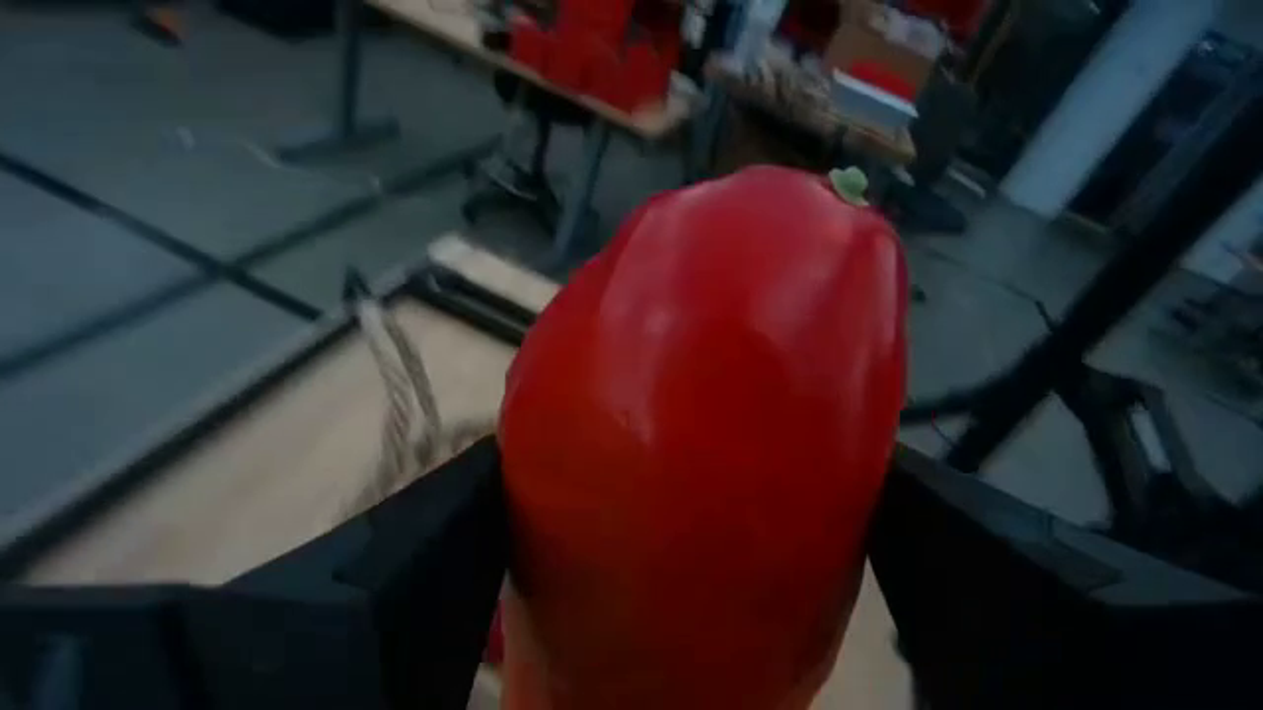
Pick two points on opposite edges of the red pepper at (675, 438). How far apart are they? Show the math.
Real span ~ 5.5 cm
Endpoints: (500, 438), (892, 438)
Apparent span = 892 - 500 = 392 px
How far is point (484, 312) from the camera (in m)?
0.871
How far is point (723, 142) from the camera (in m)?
2.631
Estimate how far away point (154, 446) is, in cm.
55.4
